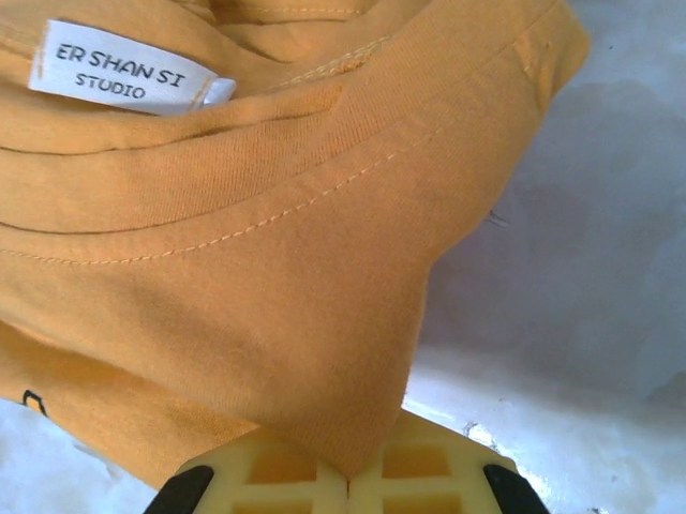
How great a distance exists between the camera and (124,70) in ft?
0.353

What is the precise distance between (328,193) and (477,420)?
95 millimetres

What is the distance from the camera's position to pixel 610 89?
122 mm

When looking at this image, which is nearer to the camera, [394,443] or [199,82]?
[394,443]

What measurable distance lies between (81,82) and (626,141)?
0.150 metres

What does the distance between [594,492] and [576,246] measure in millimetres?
75

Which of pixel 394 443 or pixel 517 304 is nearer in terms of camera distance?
pixel 394 443

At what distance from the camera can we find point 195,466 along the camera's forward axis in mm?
66

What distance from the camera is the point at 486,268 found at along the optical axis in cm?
13.4

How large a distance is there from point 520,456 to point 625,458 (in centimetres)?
2.9

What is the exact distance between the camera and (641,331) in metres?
0.122

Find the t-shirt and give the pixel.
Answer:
(268, 278)

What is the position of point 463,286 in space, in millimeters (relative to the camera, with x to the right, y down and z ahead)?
(39, 8, 136)

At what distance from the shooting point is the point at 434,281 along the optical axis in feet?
0.456

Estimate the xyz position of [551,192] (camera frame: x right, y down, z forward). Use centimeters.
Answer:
(6.3, -2.1, 12.8)

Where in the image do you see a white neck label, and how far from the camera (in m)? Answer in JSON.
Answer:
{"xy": [123, 80], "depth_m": 0.108}

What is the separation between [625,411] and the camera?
0.124m

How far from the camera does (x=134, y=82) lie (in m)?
0.109
